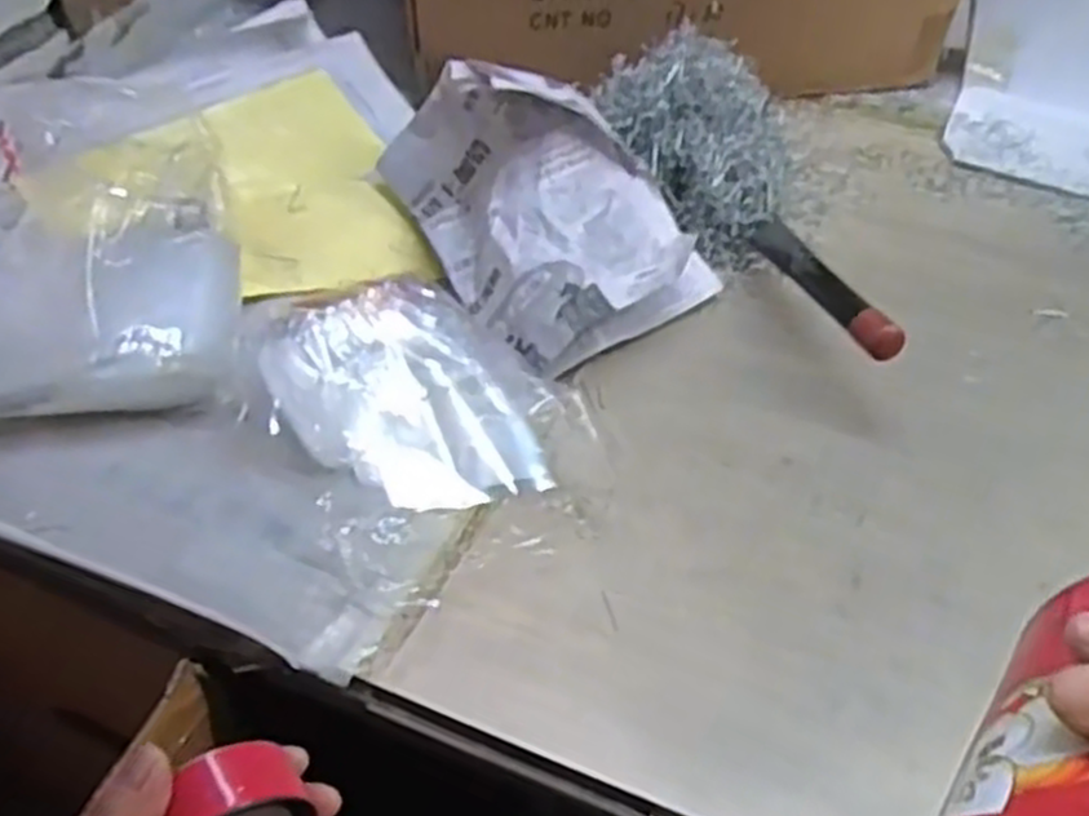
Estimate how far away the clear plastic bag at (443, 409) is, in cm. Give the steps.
Edges: (243, 318), (605, 483)
Actual size: about 26.7 cm
Size in the image = sqrt((605 - 243)^2 + (483 - 318)^2) = 398 px
Focal length: about 1020 px
Distance from the camera = focal length * actual size / size in the image = 1020 * 26.7 / 398 = 68.4 cm
